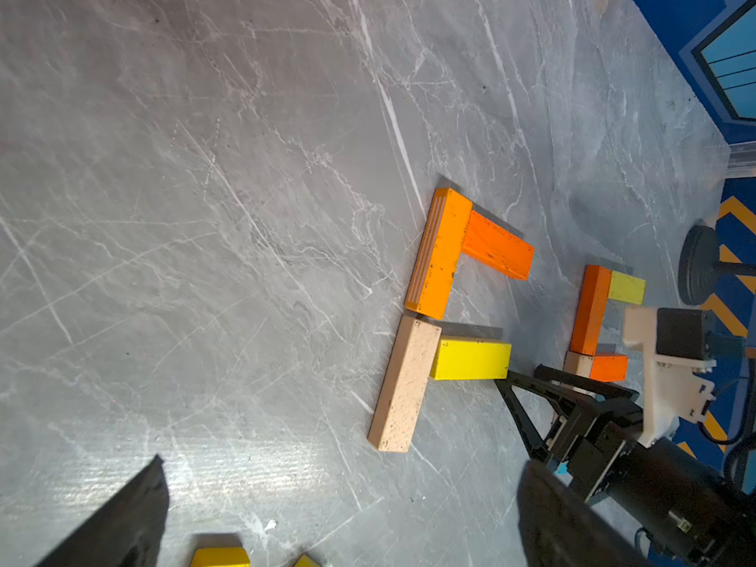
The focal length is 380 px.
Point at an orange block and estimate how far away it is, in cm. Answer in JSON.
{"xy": [449, 212], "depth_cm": 27.1}
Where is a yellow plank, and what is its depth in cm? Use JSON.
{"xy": [467, 358], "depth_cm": 29.8}
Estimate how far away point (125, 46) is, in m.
0.171
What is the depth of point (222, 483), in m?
0.216
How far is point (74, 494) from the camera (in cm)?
17.8
